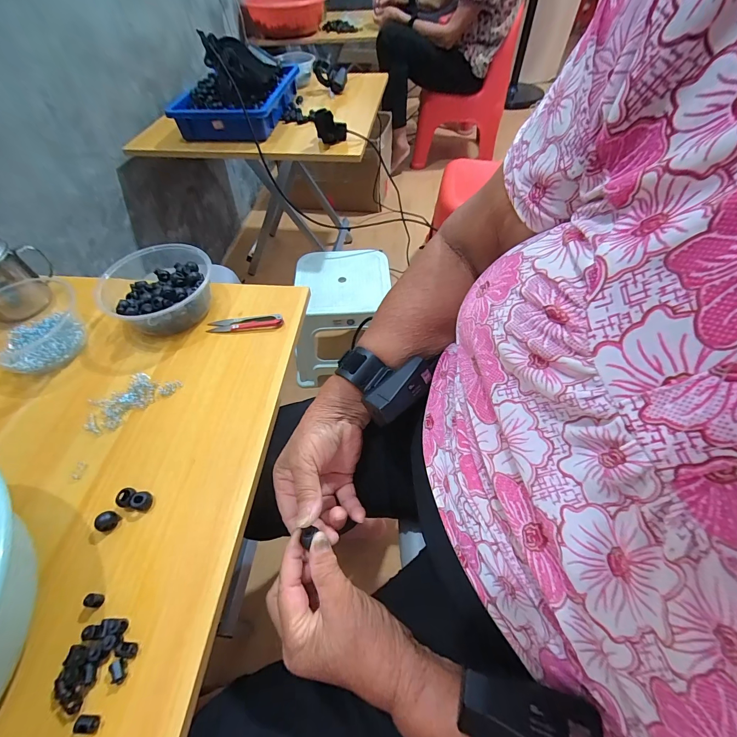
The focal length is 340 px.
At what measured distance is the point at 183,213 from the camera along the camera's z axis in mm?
1099

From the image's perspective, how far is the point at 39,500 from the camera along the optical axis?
32.0cm

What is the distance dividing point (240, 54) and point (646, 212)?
1.073m

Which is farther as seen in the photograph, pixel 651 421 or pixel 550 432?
pixel 550 432

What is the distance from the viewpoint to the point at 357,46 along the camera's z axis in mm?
1855

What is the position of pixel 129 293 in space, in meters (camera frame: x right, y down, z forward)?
(-0.324, -0.100, 0.447)

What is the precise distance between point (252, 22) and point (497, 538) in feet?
6.171

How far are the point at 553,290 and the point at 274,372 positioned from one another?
0.326 meters

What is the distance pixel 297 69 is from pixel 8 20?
2.124 ft

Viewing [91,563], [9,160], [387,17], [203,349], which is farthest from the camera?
[387,17]

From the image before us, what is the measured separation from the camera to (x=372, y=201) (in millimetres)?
1516

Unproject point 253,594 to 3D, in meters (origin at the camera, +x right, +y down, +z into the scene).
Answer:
(-0.244, 0.478, 0.694)

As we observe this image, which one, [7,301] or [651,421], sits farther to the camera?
[7,301]

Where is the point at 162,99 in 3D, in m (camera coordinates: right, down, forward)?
(-0.614, -0.798, 0.996)

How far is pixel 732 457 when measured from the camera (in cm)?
11.6

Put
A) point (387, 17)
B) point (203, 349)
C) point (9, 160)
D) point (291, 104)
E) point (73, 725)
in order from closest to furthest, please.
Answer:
1. point (73, 725)
2. point (203, 349)
3. point (9, 160)
4. point (291, 104)
5. point (387, 17)

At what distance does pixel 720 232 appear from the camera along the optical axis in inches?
4.77

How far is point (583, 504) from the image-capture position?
0.526 feet

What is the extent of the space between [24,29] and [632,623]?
3.644 ft

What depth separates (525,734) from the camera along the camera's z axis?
0.171 m

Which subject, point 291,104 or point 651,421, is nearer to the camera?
point 651,421

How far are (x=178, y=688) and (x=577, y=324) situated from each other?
357 millimetres

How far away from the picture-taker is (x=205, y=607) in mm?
272
